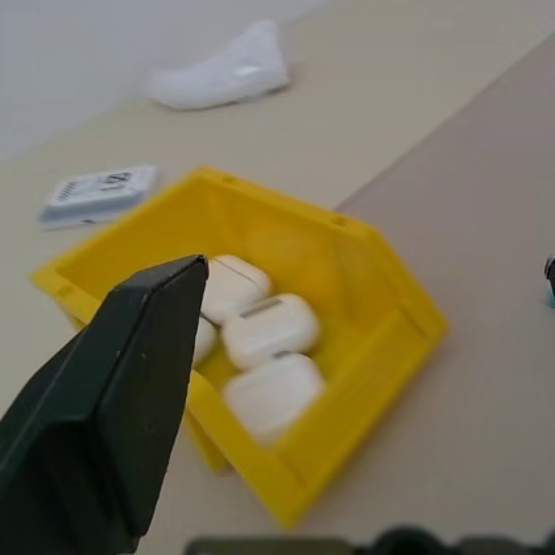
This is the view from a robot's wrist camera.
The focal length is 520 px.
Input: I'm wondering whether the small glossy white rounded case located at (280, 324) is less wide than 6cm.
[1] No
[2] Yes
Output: [2] Yes
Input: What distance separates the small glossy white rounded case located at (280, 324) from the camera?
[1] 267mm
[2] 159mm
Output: [1] 267mm
